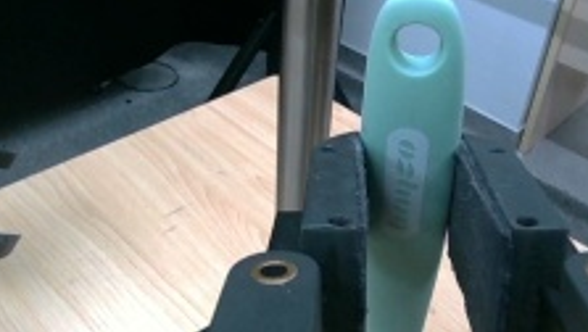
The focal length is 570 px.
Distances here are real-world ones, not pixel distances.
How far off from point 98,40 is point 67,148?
1.066 feet

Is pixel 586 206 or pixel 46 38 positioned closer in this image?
pixel 586 206

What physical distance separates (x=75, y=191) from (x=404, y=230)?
580 millimetres

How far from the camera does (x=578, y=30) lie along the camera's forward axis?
1.368 m

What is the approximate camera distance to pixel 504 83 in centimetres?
156.0

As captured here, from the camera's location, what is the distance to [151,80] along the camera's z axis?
2.012 meters

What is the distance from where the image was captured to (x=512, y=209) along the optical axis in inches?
2.99

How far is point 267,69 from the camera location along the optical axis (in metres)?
1.827

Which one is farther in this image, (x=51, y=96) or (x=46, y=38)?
(x=51, y=96)

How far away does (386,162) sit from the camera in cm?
10.2

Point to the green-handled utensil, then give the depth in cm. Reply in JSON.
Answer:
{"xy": [407, 185], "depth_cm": 10.3}

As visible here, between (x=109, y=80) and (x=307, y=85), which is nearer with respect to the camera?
(x=307, y=85)

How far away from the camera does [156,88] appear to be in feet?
6.476

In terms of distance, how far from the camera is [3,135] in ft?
5.527

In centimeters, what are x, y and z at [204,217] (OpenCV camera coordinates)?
(-9.0, 5.2, 60.5)

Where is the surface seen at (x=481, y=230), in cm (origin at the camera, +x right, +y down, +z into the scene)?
(2.8, 1.0, 8.3)

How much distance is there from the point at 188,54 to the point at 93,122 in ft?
1.613

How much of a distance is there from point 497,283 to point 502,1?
1540 mm
